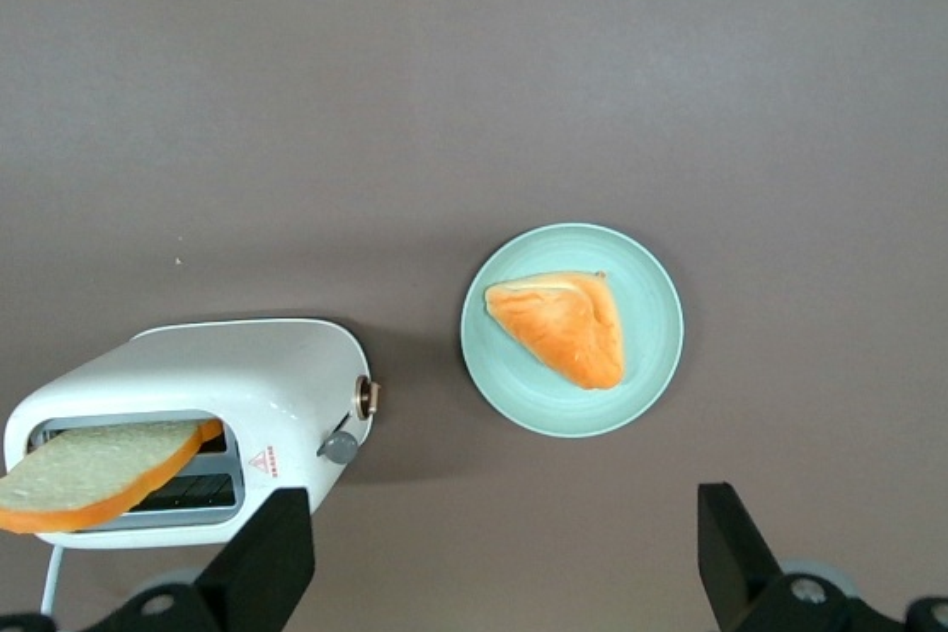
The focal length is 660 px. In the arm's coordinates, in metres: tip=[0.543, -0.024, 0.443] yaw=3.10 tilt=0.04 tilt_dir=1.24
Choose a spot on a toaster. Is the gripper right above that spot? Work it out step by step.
Toaster: pixel (257, 365)
Spot straight below the gripper: (549, 232)
Error right in the picture ≈ -0.217 m
Error up in the picture ≈ -0.080 m
Picture right, in the arm's axes = (cos(yaw), sin(yaw)) = (cos(3.10), sin(3.10)) = (-0.999, 0.042)
Picture up, in the arm's axes = (-sin(yaw), cos(yaw)) = (-0.042, -0.999)
Move = error right × picture right + error up × picture up = -0.217 × (-0.999, 0.042) + (-0.080) × (-0.042, -0.999) = (0.220, 0.071) m
Goal = tip + move = (0.543, -0.024) + (0.220, 0.071) = (0.763, 0.047) m
Length of the move = √(0.220² + 0.071²) = 0.231 m
Lined up (within 0.02 m)? 0.231 ≥ 0.02, so no
